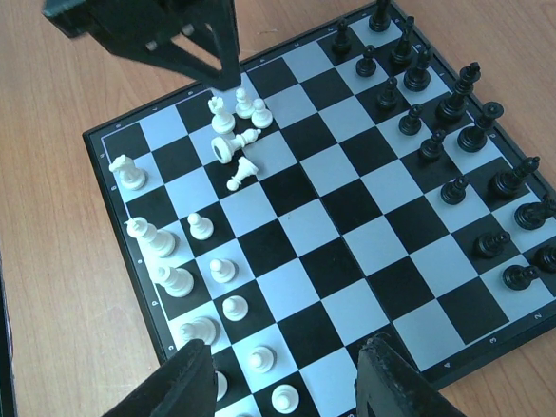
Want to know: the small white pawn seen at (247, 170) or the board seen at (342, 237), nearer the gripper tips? board
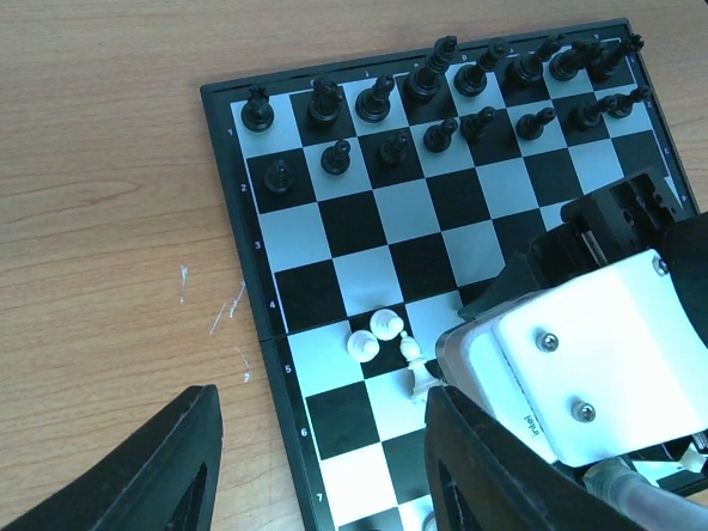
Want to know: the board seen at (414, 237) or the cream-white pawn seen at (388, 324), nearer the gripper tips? cream-white pawn
